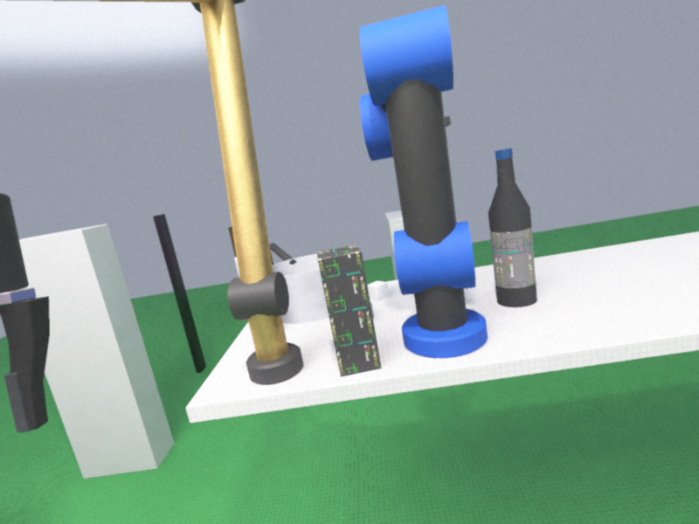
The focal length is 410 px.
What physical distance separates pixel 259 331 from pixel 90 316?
145.1 centimetres

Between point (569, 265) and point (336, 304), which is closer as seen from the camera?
point (336, 304)

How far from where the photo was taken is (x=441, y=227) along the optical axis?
622 millimetres

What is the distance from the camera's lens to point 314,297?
0.90m

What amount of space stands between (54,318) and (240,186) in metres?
1.59

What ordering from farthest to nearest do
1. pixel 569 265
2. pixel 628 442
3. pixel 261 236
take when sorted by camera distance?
pixel 628 442 > pixel 569 265 > pixel 261 236

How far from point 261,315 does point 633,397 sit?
1.89 meters

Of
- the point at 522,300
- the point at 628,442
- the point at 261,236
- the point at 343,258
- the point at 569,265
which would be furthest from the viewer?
the point at 628,442

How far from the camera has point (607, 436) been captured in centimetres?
161.1

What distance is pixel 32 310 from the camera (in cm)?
21.6

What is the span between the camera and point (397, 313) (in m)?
0.87

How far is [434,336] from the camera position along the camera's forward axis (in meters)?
0.65

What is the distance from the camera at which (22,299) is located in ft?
0.72

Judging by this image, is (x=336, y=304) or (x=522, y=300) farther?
(x=522, y=300)

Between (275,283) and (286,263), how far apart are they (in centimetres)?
42.2

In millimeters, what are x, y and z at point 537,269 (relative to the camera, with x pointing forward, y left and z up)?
(999, -463, -18)

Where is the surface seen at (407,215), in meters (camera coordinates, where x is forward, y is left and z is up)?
(0.636, -0.091, 0.073)

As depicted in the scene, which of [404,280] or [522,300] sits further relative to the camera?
[522,300]

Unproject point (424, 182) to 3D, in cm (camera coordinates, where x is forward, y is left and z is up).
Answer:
(60.3, -11.1, 11.7)

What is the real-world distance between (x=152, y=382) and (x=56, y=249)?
29.29 inches

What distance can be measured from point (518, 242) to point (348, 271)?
1.169 ft

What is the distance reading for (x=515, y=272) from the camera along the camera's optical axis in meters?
0.78

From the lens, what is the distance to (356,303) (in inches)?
24.42
